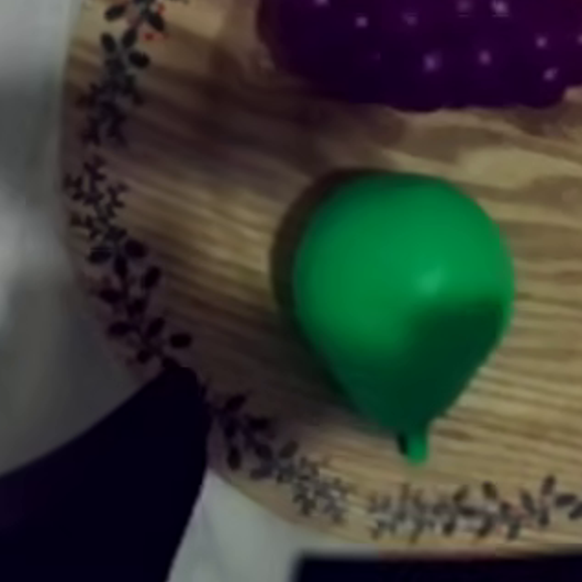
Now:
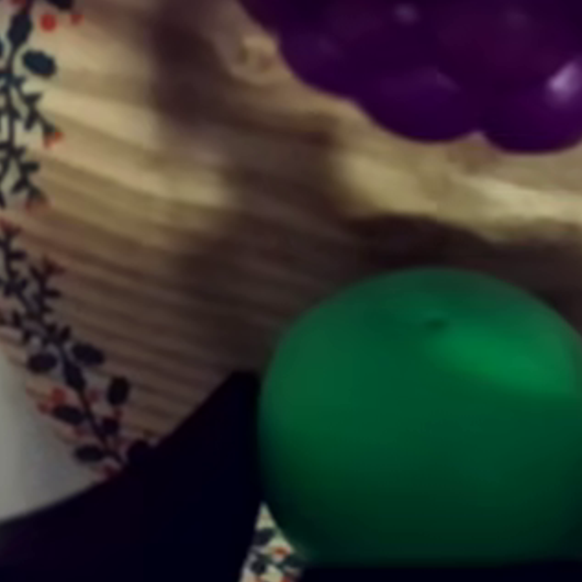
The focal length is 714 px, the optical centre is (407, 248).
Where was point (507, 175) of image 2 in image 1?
[404, 149]
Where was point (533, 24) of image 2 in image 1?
[419, 28]
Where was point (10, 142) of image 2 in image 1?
[110, 104]
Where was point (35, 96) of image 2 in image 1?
[133, 78]
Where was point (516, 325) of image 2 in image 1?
[411, 182]
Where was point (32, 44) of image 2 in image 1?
[136, 48]
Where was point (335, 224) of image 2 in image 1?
[302, 173]
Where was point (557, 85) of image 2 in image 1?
[429, 59]
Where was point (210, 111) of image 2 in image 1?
[237, 99]
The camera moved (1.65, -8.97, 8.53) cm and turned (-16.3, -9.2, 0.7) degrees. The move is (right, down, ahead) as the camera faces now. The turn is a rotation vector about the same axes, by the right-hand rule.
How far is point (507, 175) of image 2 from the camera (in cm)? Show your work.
Same point in image 1: (404, 149)
Lens distortion: small
With the camera's turn undone = (404, 149) rotated by (16.3, 9.2, -0.7) degrees = (522, -77)
Parallax in y = -77 − 175 = -252 px
Pixels from centre = -77 − 248 = -325 px
Depth = (focal length × move down − pixels from centre × move ahead) / parallax = (714 × (-8.97) − (-325) × 8.53) / (-252) = (-6404.58 − (-2772.25)) / (-252) = -3632.33 / (-252) = 14.4 cm
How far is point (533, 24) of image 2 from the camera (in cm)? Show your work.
Same point in image 1: (419, 28)
Lens distortion: too large to triangulate
Depth by eye ≈ 8.7 cm
